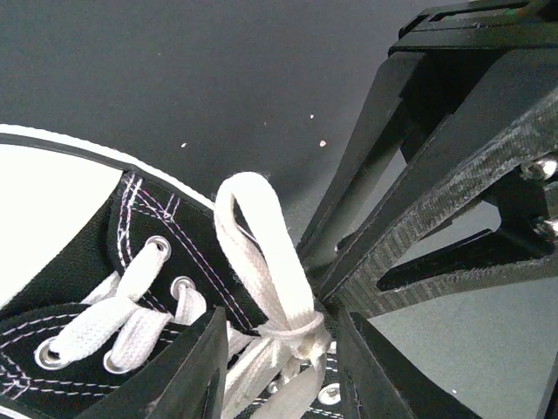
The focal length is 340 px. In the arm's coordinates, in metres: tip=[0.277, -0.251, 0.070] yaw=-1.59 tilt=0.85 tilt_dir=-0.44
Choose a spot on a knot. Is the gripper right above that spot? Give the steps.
Knot: pixel (301, 336)
Going straight down, the gripper lands at: (282, 330)
Offset right in the picture: about 0.002 m
Offset up in the picture: about -0.001 m
Picture right, in the arm's axes = (cos(yaw), sin(yaw)) = (cos(-1.59), sin(-1.59)) = (-0.019, -1.000)
Picture up, in the arm's axes = (-sin(yaw), cos(yaw)) = (1.000, -0.019)
Move = offset right * picture right + offset up * picture up = 0.002 * (-0.019, -1.000) + (-0.001) * (1.000, -0.019) = (-0.001, -0.002) m
Goal = tip + move = (0.277, -0.251) + (-0.001, -0.002) = (0.276, -0.253) m
Distance to move = sqrt((-0.001)^2 + (-0.002)^2) = 0.002 m
Lined up (within 0.02 m)? 0.002 < 0.02, so yes
